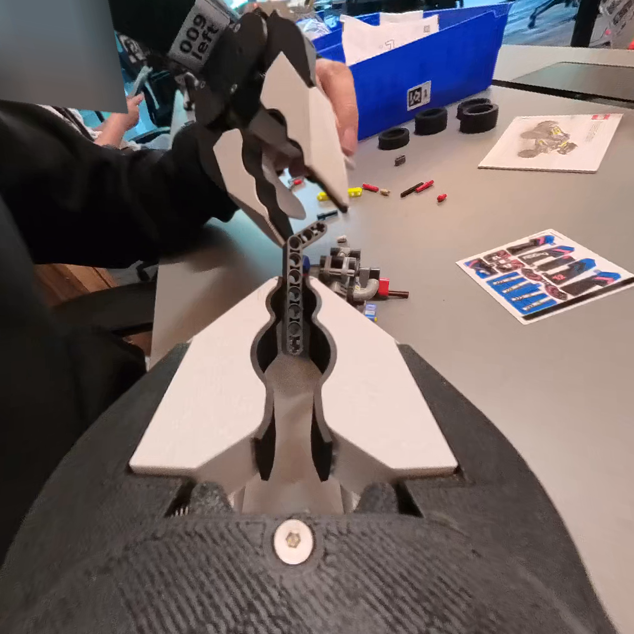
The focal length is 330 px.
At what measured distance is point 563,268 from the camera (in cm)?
26.1

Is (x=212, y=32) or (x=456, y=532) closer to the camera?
(x=456, y=532)

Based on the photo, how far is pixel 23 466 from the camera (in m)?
0.20

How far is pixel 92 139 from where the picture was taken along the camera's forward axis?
1.00 metres

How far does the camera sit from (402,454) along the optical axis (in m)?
0.07

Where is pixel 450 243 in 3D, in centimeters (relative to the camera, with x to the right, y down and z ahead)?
(11.8, -6.7, 30.7)

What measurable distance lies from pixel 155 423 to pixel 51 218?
0.37 metres

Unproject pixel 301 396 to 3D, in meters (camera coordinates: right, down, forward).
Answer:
(-0.012, 0.054, 0.228)

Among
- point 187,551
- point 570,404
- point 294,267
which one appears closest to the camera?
point 187,551

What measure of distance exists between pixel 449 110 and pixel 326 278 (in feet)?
1.54

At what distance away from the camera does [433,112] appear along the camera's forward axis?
490 mm

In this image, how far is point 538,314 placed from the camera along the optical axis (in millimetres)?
236

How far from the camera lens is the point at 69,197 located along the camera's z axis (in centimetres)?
32.3

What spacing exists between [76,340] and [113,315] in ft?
0.36

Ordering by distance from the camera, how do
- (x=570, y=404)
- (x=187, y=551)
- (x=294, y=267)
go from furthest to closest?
(x=570, y=404) → (x=294, y=267) → (x=187, y=551)

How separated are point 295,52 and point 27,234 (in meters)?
0.33

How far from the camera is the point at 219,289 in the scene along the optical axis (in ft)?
1.09

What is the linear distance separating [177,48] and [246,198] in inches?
4.33

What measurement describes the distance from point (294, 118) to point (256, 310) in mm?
121

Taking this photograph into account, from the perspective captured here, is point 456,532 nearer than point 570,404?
Yes

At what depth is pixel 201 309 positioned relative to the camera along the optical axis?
315mm

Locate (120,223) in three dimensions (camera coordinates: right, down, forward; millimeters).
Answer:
(-222, -105, 355)
